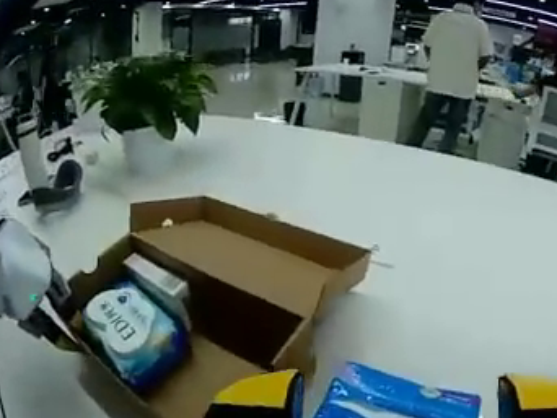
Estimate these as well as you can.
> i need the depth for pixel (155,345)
approx. 33.4cm
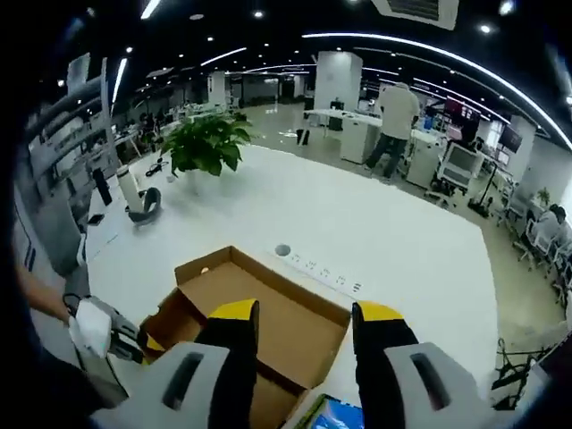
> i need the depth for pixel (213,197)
approx. 68.3cm
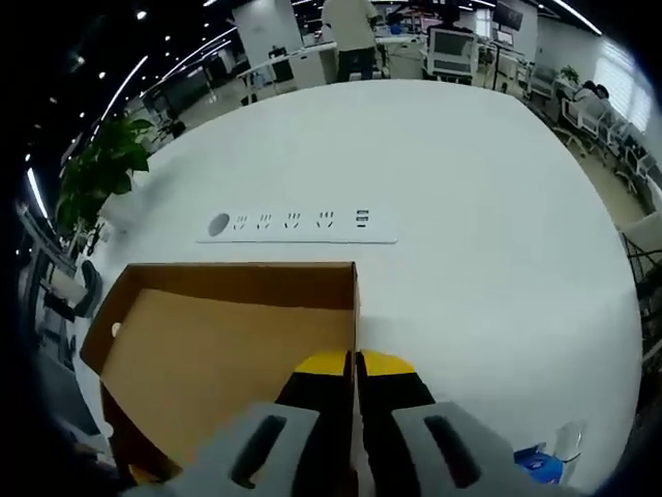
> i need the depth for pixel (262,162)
approx. 37.8cm
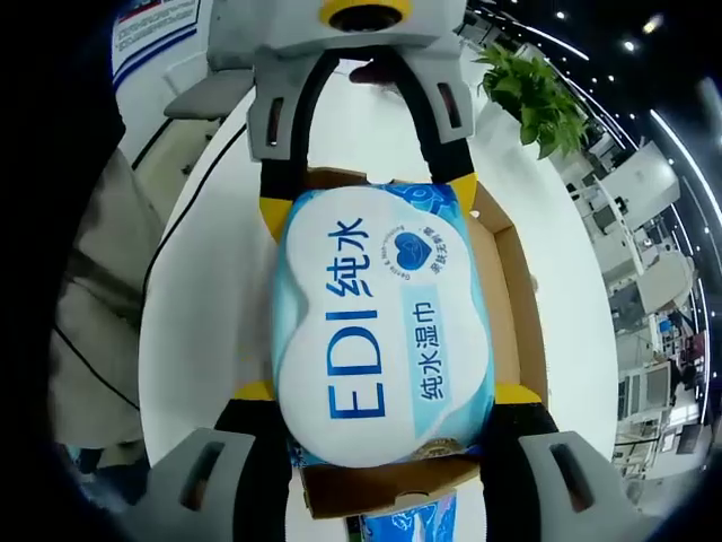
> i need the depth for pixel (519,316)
approx. 28.9cm
